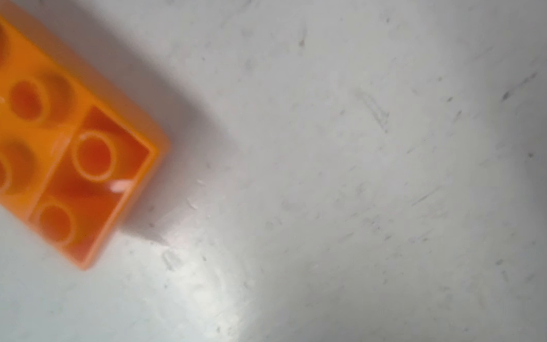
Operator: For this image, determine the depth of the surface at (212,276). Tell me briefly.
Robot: Looks like 9cm.
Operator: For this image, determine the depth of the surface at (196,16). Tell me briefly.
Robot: Looks like 9cm.
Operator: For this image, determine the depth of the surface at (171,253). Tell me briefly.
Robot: Looks like 9cm.
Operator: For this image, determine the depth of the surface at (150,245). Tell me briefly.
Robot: Looks like 9cm.
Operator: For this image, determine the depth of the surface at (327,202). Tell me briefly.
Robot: Looks like 9cm.
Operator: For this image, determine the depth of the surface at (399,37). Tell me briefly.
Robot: Looks like 9cm.
